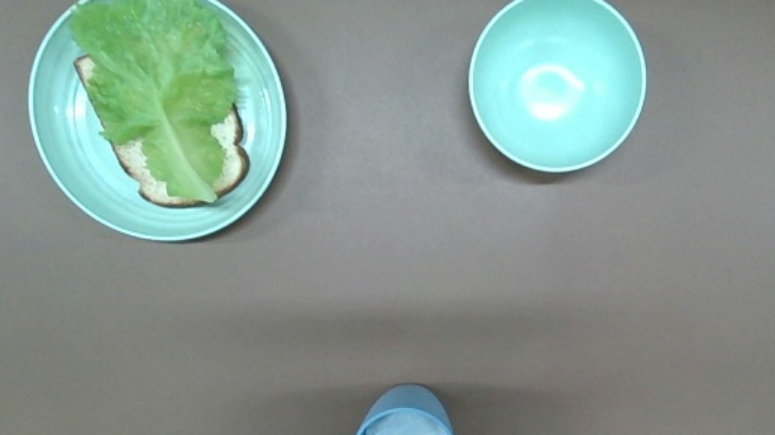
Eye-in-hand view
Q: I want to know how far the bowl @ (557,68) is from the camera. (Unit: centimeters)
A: Approximately 47.7 cm.
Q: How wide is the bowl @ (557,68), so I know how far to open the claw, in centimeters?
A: Approximately 13.4 cm.
